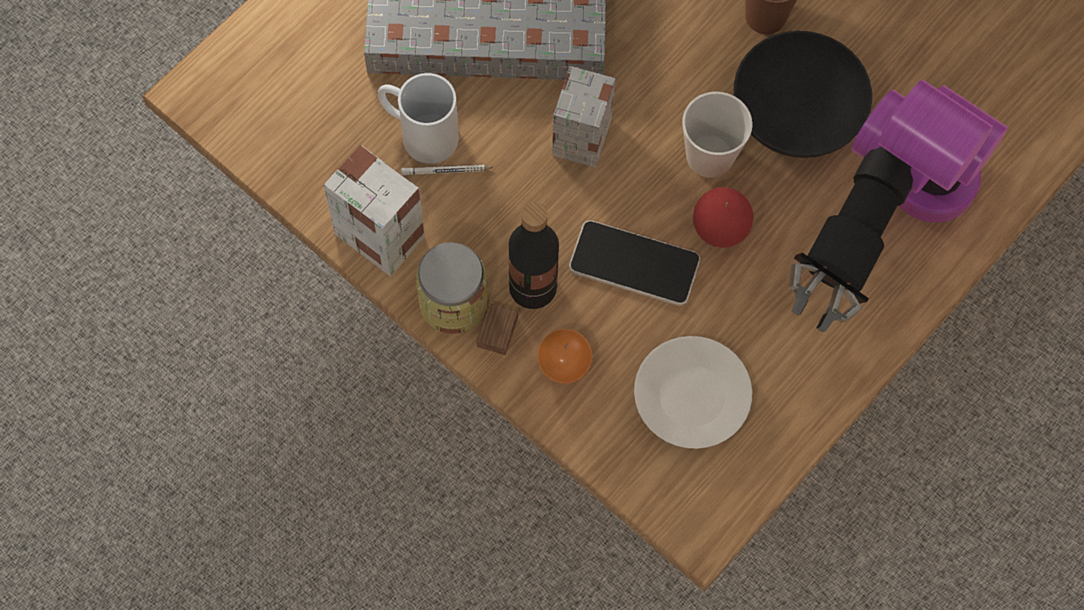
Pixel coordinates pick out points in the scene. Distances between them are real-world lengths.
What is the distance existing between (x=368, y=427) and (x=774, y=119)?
34.44 inches

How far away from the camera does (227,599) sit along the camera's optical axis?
2.913 meters

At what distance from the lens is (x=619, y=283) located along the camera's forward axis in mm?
2419

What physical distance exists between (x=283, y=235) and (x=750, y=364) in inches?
39.76

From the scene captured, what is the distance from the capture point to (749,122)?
240.3cm

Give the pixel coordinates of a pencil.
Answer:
(444, 169)

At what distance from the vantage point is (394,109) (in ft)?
8.111

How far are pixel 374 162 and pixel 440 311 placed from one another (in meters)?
0.195

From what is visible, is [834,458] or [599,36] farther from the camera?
[834,458]

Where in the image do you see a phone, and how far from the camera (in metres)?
(635,262), 2.429 metres

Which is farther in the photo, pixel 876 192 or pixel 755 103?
pixel 755 103

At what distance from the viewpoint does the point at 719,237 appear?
7.863 ft

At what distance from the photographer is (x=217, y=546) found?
294.1 cm

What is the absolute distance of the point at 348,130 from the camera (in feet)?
8.195

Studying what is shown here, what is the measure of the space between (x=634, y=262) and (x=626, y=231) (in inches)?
1.71

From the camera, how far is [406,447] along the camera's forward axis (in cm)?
299.9

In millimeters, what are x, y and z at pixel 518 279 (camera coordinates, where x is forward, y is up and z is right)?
(2337, 30, -28)

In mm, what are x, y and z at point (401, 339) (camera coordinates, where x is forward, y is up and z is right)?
(3061, -54, -222)

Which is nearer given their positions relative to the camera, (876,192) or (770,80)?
(876,192)
